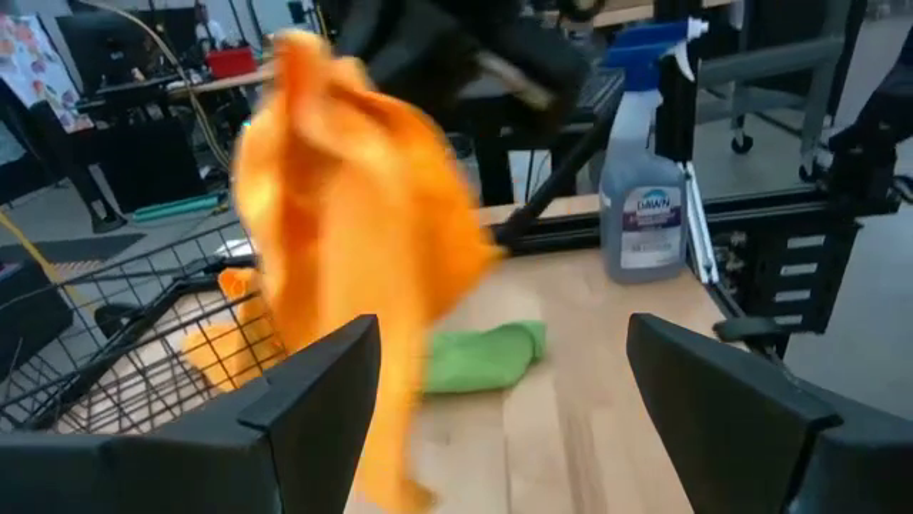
[INFO] lateral and vertical gripper move to the orange cloth at column 236, row 349: left: 0.234 meters, then down: 0.182 meters
[INFO] gripper tip distance to the green towel at column 480, row 361: 0.358 meters
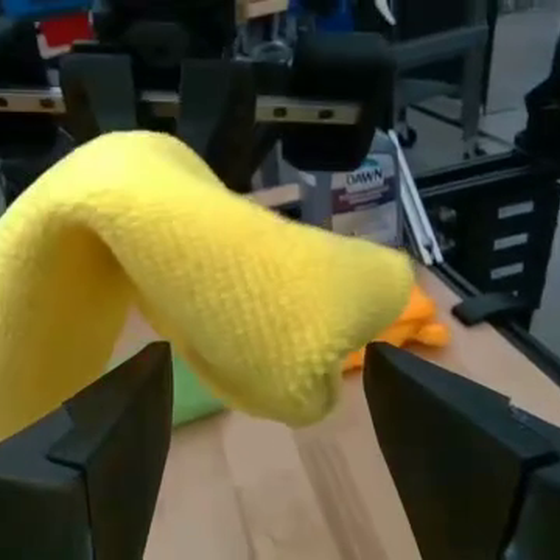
[INFO] lateral and vertical gripper move to the yellow towel at column 266, row 294: left: 0.003 meters, then up: 0.022 meters
[INFO] gripper tip distance to the orange cloth at column 416, row 327: 0.327 meters
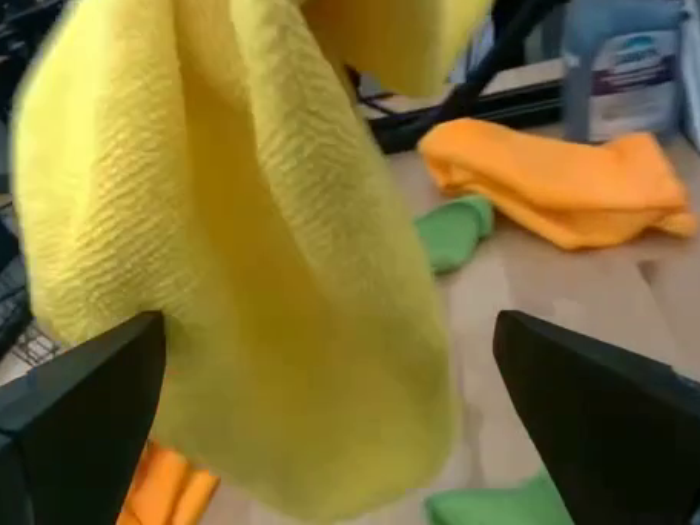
[INFO] lateral and vertical gripper move to the green towel at column 530, row 495: right: 0.128 meters, then down: 0.169 meters
[INFO] gripper tip distance to the yellow towel at column 212, row 211: 0.039 meters
